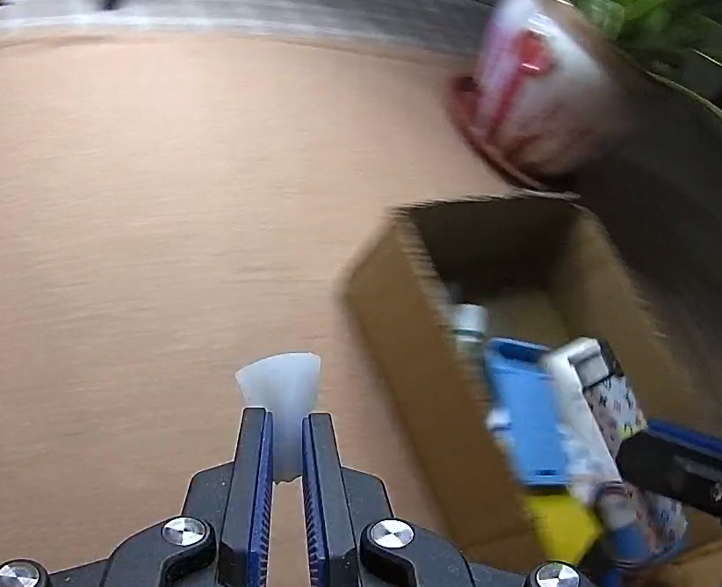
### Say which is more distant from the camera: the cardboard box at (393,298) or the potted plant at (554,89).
the potted plant

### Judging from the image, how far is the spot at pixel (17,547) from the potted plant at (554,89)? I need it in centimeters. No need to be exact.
approx. 41 cm

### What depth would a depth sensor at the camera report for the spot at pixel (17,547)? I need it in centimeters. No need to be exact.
approx. 15 cm

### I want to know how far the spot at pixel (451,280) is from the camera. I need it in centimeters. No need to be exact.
approx. 32 cm

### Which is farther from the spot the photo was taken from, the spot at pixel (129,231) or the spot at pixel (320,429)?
the spot at pixel (129,231)

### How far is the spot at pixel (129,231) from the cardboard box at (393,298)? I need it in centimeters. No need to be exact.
approx. 13 cm

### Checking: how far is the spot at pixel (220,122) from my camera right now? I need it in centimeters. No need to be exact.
approx. 32 cm

